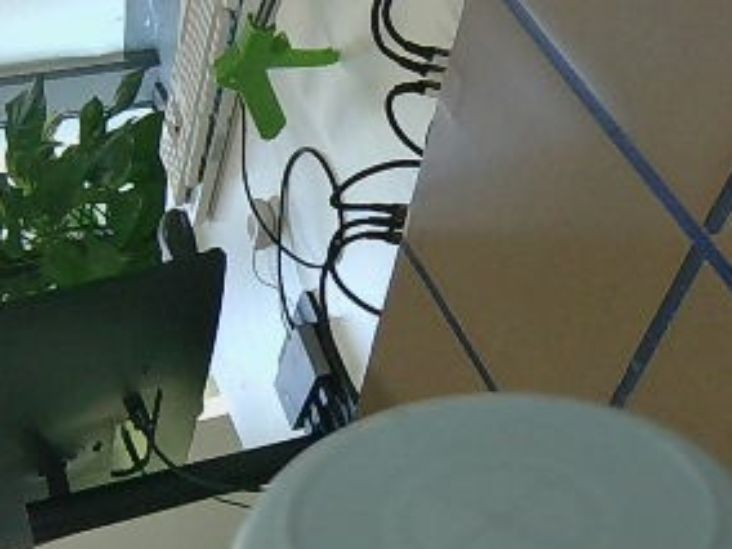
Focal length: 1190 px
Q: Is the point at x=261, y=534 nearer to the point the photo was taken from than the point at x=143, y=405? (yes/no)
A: yes
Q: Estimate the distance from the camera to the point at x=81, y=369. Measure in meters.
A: 1.119 metres
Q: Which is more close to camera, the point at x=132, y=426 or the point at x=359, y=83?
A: the point at x=359, y=83
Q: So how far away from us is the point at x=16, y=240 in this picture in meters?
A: 3.013 metres
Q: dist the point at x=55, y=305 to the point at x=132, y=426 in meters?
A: 0.239 metres
